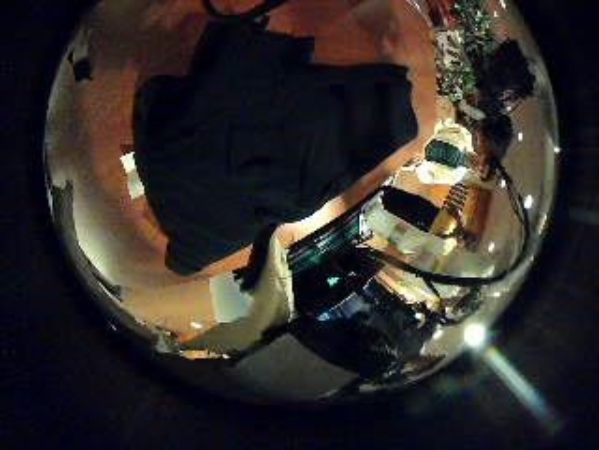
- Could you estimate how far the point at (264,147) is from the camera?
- Roughly 163 millimeters.
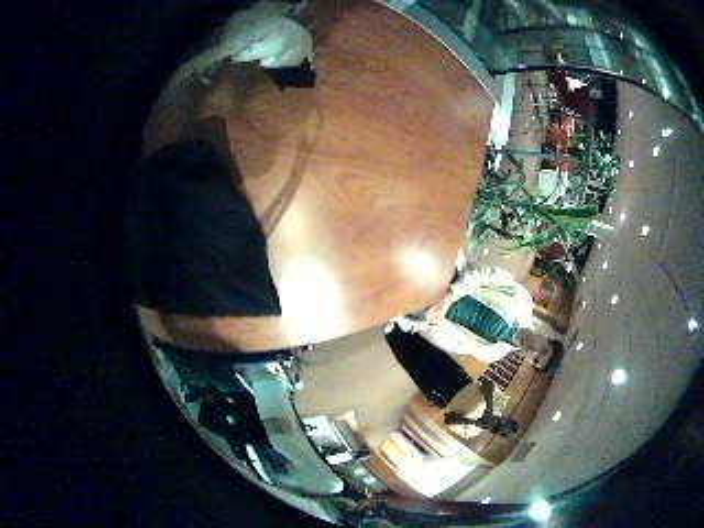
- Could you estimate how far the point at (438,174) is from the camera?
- Roughly 317 millimeters.
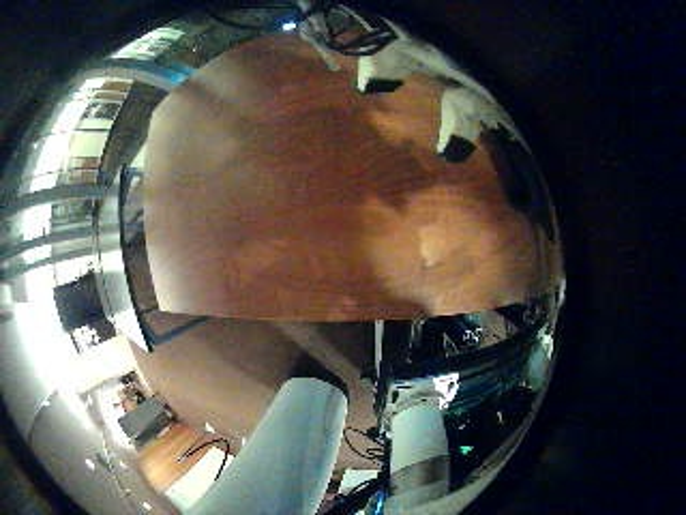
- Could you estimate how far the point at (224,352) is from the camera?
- Roughly 1434 millimeters.
